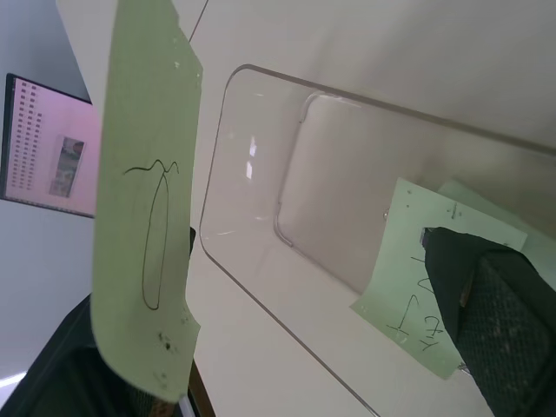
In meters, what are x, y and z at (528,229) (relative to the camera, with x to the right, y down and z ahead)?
(0.092, 0.007, 0.125)

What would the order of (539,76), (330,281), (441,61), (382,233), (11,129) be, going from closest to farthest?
(539,76) → (441,61) → (382,233) → (330,281) → (11,129)

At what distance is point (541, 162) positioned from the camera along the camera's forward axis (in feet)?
0.404

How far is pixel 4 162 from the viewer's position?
73.5cm

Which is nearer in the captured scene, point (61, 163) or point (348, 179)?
point (348, 179)

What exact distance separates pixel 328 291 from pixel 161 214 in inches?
5.85

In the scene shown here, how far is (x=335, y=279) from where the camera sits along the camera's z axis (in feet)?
0.667

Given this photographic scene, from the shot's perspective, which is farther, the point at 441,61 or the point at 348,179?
the point at 348,179

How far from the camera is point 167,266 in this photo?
81 mm

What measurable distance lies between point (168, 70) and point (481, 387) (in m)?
0.092

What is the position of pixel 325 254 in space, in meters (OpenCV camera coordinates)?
(0.029, 0.027, 0.209)

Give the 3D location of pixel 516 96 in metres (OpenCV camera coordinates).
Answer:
(0.090, -0.043, 0.128)

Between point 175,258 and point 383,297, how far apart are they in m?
0.115

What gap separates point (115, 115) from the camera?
0.178 feet

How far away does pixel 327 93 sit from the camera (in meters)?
0.192

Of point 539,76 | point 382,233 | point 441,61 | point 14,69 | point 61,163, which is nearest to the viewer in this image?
point 539,76

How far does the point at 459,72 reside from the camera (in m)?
0.142

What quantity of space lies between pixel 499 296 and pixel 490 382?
0.057 ft

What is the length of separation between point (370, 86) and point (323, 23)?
0.165ft

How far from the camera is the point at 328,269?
0.208 m

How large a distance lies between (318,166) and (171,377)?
155 millimetres

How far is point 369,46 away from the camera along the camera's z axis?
17.1 cm

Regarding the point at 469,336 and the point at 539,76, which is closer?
the point at 469,336
